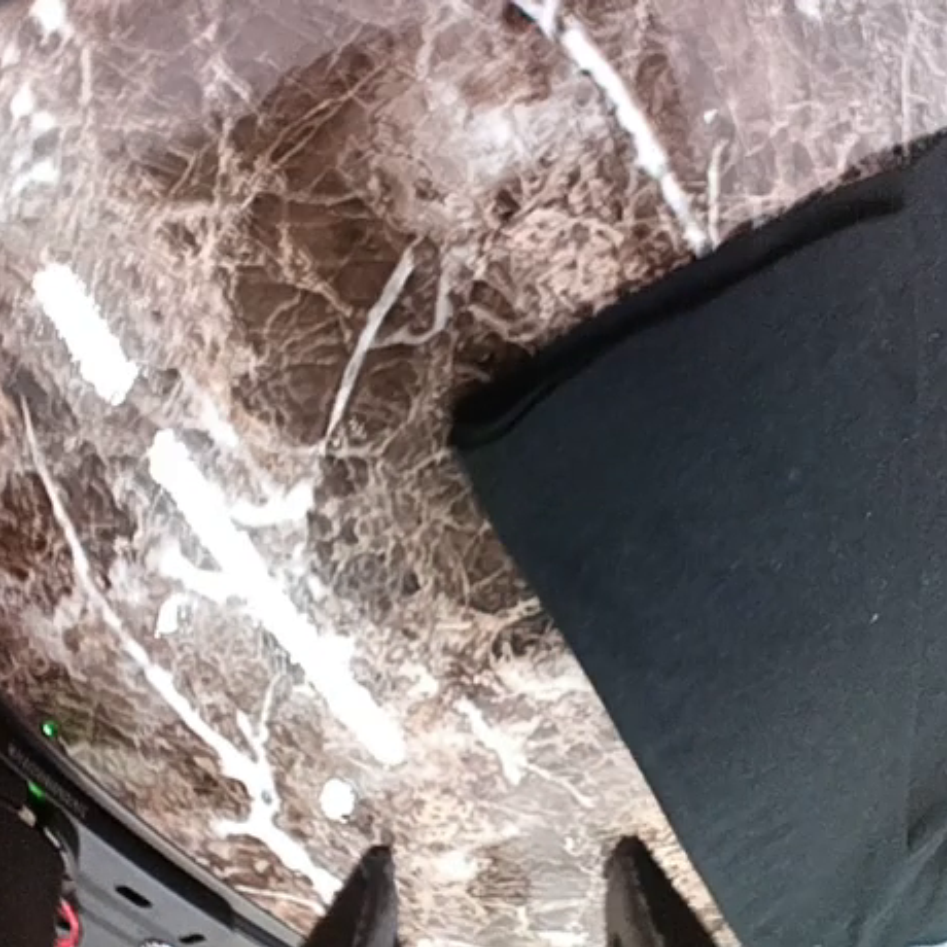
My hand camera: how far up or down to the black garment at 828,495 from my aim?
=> Up: 0.8 centimeters
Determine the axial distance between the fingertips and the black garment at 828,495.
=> Approximately 11.8 centimeters
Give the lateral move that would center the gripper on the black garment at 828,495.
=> Right: 10.0 centimeters
